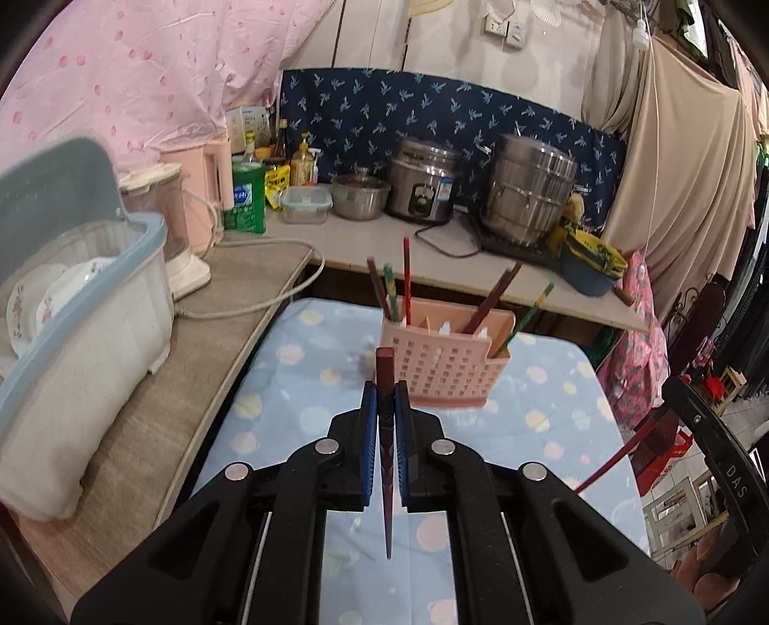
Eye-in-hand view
What's the 3D distance the pink utensil basket at (x=452, y=369) to the green canister at (x=246, y=216)? Tell me briefly.
=> Somewhere around 606 millimeters.
In the real world, how wide is the small pot at (x=359, y=193)? Answer in a sentence.
=> That'd be about 174 millimeters.
For my depth test, please say which of the pink utensil basket at (x=452, y=369) and the small pot at (x=359, y=193) is the farther object. Tell me briefly.
=> Probably the small pot.
distance camera the green canister at (x=246, y=216)
Tell me briefly.
=> Looks like 657 millimeters.
